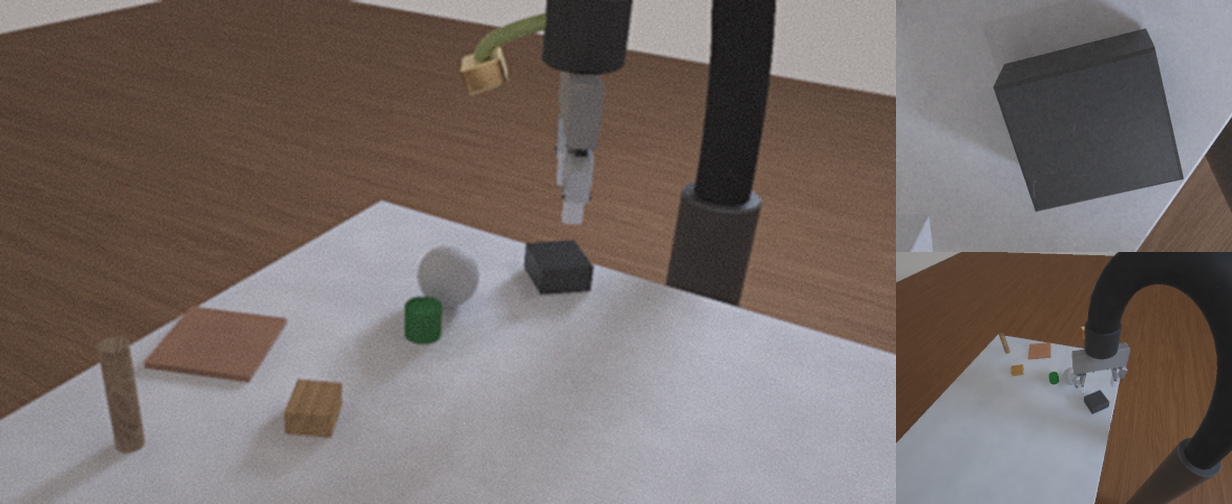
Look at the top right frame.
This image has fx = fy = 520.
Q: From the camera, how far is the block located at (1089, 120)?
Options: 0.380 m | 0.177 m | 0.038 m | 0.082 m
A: 0.177 m
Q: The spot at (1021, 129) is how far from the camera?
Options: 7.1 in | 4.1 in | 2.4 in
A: 7.1 in
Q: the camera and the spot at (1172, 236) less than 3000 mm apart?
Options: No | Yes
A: Yes
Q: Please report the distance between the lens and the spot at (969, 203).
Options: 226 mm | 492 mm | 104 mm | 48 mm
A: 226 mm
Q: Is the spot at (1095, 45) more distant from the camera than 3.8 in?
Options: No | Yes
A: Yes
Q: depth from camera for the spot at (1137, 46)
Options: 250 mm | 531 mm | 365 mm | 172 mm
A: 172 mm
